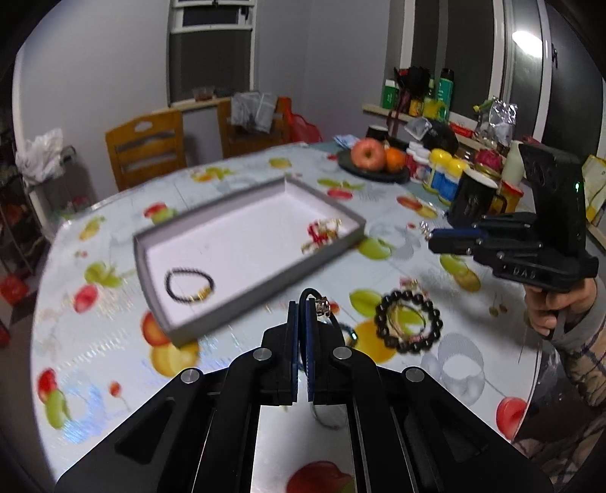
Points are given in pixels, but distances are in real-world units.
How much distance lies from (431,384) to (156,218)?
45.6 centimetres

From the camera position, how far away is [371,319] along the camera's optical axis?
243mm

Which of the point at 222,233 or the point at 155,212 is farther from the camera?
the point at 155,212

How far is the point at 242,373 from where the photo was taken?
69 millimetres

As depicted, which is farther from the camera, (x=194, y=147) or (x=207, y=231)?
(x=194, y=147)

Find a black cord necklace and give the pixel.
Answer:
(322,303)

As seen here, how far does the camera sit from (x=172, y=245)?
0.314 meters

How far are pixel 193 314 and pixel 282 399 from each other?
0.198 m

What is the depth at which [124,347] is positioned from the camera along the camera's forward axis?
0.184m

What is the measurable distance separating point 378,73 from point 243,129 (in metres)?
0.770

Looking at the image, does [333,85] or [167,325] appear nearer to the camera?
[167,325]

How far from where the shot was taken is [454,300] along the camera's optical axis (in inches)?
10.30

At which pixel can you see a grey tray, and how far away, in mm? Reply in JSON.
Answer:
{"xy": [264, 280], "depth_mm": 231}

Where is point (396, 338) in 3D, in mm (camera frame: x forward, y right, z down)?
(213, 95, 89)

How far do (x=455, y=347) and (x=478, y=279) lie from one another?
14.6 centimetres

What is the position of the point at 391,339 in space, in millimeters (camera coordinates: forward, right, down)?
(213, 89, 90)

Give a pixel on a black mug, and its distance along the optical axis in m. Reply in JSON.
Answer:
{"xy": [473, 197], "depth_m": 0.340}

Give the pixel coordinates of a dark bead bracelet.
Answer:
(189, 284)

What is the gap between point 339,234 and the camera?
0.351 meters

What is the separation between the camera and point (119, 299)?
231 millimetres

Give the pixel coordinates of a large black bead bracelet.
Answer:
[409,322]

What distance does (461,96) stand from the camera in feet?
2.236
